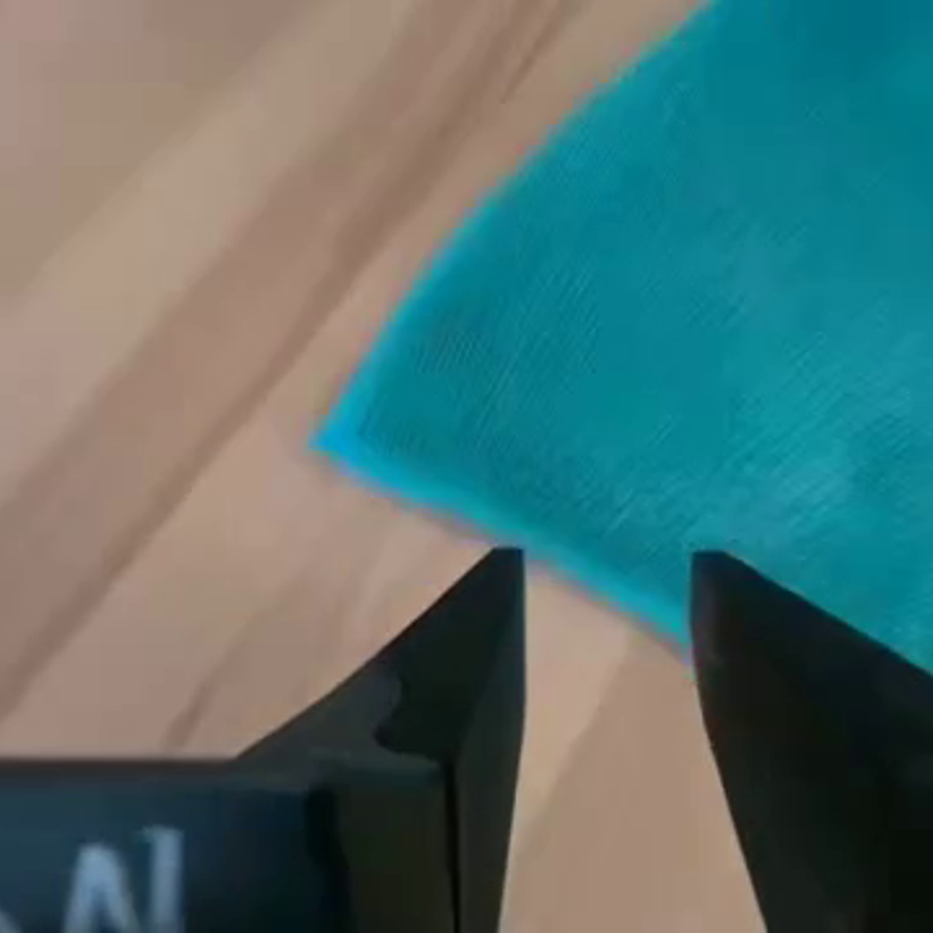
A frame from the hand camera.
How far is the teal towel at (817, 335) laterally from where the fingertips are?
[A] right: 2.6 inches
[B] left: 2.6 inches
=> A
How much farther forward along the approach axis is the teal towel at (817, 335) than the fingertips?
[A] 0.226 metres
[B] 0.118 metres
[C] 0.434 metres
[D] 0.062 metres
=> B
